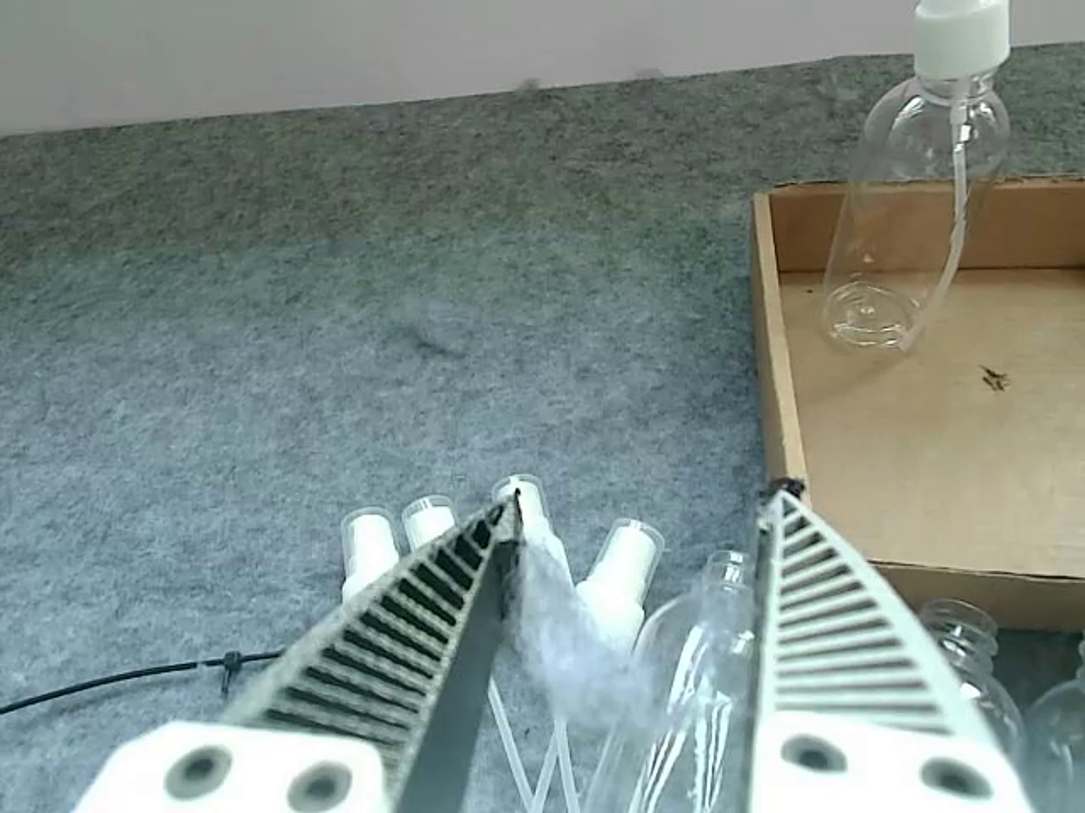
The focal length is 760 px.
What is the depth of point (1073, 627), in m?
0.212
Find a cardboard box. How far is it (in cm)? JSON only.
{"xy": [943, 464], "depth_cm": 25.3}
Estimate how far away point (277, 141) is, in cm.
41.4
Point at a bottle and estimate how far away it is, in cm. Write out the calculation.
Location: (940, 126)
Opposite edges: (858, 152), (987, 189)
Size in the image = sqrt((987 - 858)**2 + (189 - 152)**2) = 134 px
Actual size ~ 4.0 cm
Depth = focal length * actual size / size in the image = 760 * 4.0 / 134 = 22.7 cm
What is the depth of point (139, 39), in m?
0.407
